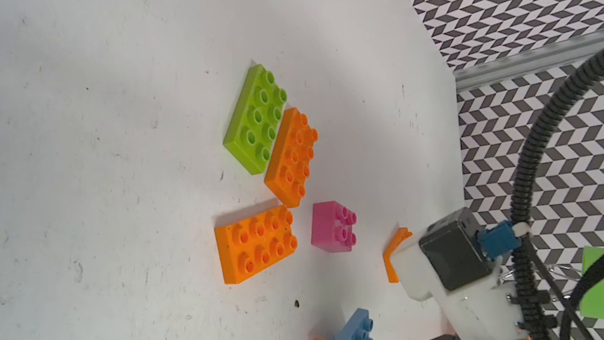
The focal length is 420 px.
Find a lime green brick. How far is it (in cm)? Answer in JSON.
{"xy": [251, 133], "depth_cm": 26.2}
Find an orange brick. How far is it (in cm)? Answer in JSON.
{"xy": [255, 242], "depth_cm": 25.7}
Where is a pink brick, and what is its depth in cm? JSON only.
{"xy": [335, 221], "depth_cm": 32.6}
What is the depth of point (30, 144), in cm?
16.6
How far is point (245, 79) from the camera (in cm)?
28.3
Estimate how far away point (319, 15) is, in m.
0.39
